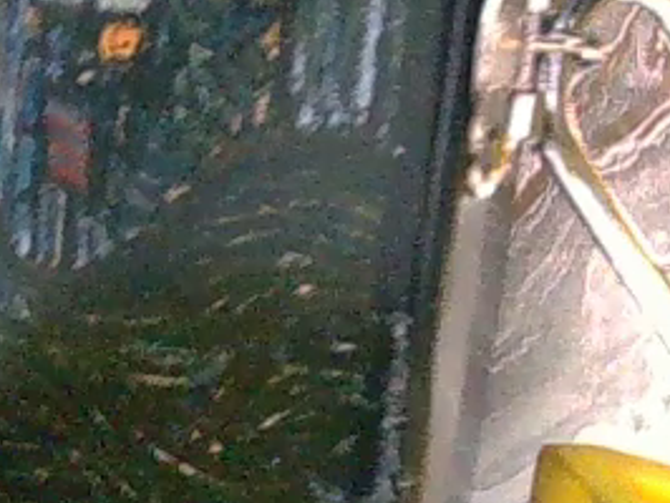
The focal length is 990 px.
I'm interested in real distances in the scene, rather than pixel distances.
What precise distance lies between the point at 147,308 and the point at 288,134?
21mm

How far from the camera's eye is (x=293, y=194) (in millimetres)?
84

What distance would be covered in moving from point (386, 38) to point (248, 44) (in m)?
0.012

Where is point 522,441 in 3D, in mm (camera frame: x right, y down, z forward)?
(29, 29, 165)

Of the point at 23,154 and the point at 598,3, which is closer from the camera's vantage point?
the point at 23,154

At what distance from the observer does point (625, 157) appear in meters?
0.151

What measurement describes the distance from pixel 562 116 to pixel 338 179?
78 millimetres

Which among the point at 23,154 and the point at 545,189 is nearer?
the point at 23,154

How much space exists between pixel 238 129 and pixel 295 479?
32 mm

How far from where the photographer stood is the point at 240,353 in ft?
0.292

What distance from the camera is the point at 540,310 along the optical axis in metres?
0.159

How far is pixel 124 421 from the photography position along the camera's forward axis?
0.299ft

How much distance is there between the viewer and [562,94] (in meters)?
0.149

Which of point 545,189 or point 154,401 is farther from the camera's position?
point 545,189

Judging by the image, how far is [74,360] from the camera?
0.301 feet

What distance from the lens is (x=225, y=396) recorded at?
0.090 meters

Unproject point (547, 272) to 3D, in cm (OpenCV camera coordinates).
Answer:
(3.2, 0.3, 15.8)

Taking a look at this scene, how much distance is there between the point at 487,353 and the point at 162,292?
0.085 metres

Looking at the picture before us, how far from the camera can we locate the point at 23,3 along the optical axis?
0.086 meters

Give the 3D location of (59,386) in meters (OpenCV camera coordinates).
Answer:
(-0.026, 0.013, 0.093)
